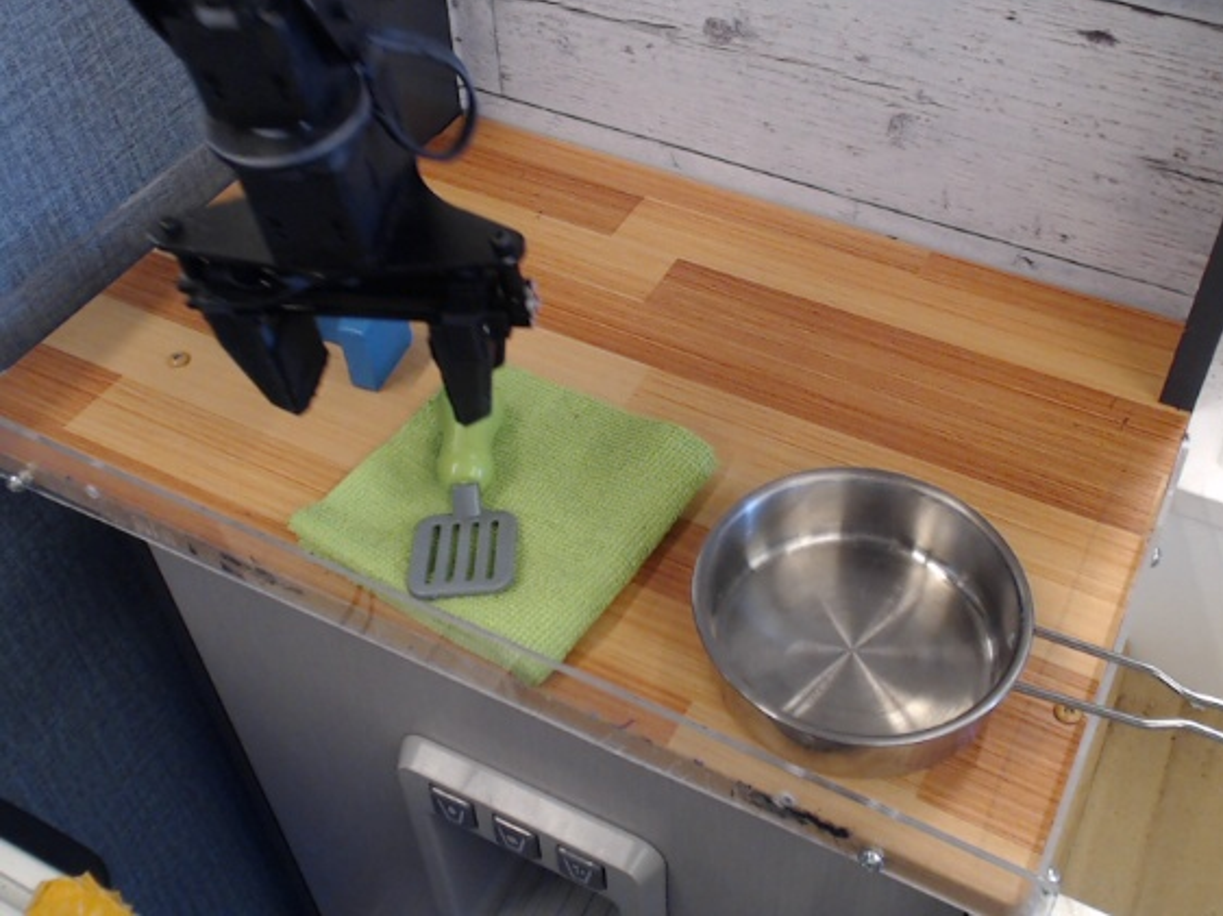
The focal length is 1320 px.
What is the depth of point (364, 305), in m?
0.368
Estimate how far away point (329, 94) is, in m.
0.313
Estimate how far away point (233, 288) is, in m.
0.365
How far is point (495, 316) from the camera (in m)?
0.365
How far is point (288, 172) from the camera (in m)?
0.311
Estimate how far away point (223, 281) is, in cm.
36.7
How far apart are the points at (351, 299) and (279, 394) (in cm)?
4.7
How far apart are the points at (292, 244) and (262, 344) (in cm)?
4.4
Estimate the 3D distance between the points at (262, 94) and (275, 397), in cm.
11.8
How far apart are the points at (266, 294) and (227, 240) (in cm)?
2.0
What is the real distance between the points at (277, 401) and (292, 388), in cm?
0.6
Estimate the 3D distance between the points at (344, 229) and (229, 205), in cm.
5.1
